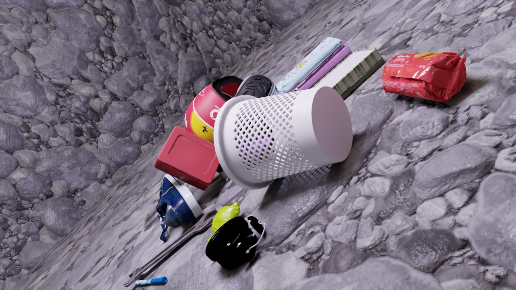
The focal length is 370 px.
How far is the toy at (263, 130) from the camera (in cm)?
102.7
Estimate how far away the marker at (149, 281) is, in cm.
80.6
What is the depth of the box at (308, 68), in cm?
101.0
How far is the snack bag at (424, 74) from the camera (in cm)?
62.2
